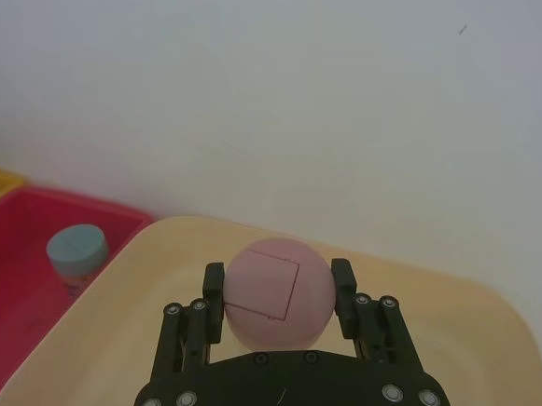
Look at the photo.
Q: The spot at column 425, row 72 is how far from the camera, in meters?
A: 0.248
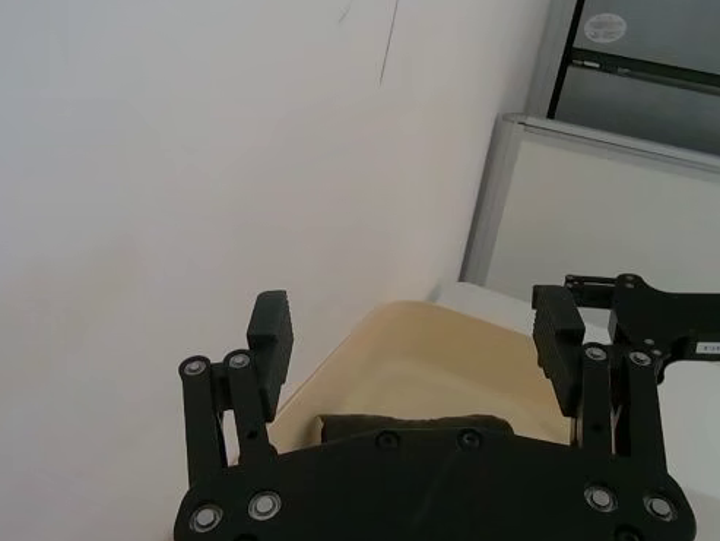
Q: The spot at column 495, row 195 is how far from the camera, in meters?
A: 1.035
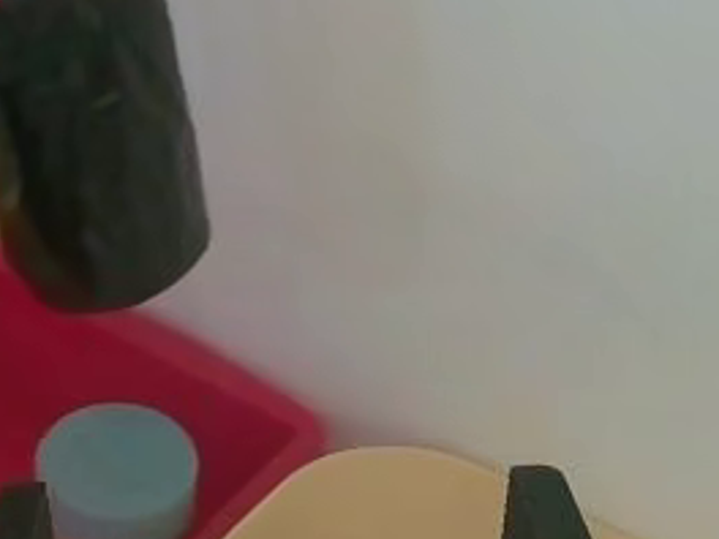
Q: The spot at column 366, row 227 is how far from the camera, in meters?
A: 0.348
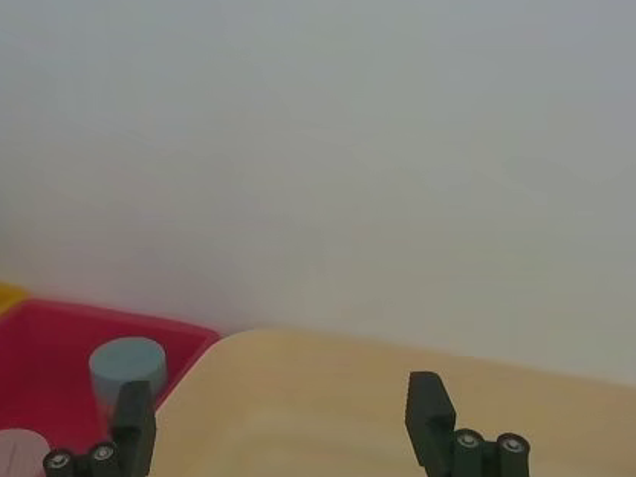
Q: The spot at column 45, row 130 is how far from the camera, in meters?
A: 0.430
